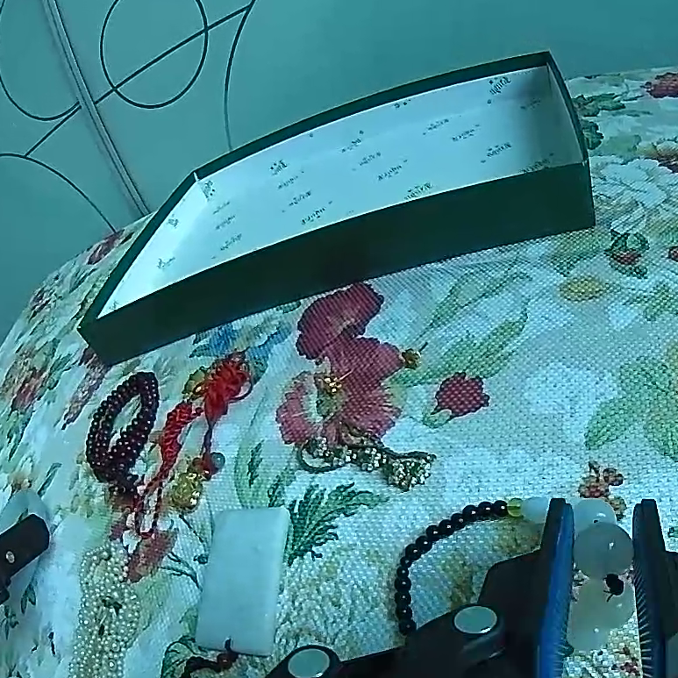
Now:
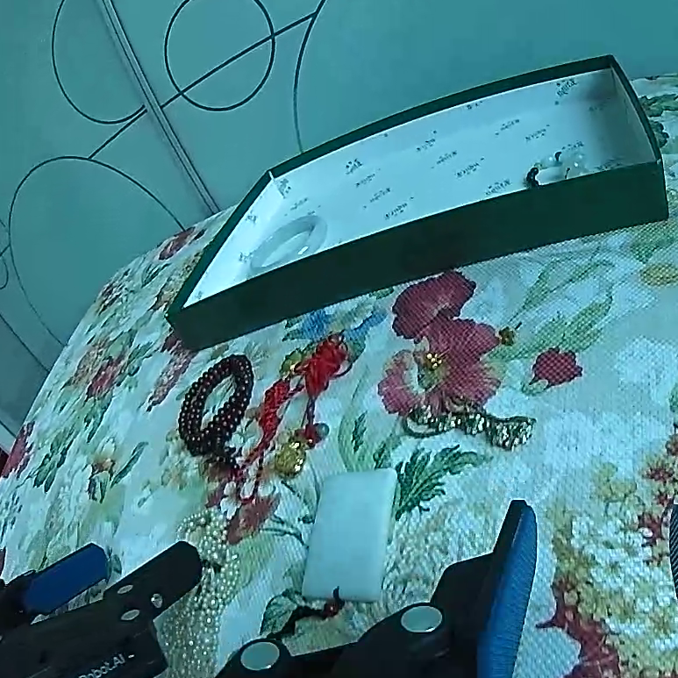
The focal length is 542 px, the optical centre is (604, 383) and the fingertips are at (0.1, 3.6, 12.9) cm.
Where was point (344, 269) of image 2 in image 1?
[256, 279]
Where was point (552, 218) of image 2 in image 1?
[469, 225]
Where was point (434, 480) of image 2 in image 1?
[327, 522]
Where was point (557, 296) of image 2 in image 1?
[467, 313]
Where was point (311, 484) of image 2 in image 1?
[207, 520]
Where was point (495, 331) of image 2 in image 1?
[398, 352]
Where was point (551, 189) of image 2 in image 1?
[470, 192]
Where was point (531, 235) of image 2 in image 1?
[446, 244]
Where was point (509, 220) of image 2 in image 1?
[424, 226]
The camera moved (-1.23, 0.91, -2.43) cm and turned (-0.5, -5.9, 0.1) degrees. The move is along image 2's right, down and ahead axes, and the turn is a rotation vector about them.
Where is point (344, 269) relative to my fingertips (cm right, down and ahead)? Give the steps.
Match in image 1: (256, 279)
Lens distortion: too large to triangulate
Estimated depth ≈ 27.0 cm
Right of the camera ≈ -14.3 cm
Down from the camera ≈ -6.3 cm
Offset = (right, down, depth) − fingertips = (-14.3, -6.3, 27.0) − (0.1, 3.6, 12.9) = (-14.4, -9.9, 14.1) cm
Would the fingertips close on that exact spot? no
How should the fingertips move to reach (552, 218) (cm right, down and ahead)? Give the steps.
Match in image 1: (469, 225)
Lens distortion: too large to triangulate
Estimated depth ≈ 26.5 cm
Right of the camera ≈ -2.6 cm
Down from the camera ≈ -8.3 cm
Offset = (right, down, depth) − fingertips = (-2.6, -8.3, 26.5) − (0.1, 3.6, 12.9) = (-2.7, -11.9, 13.6) cm
Would the fingertips close on that exact spot? no
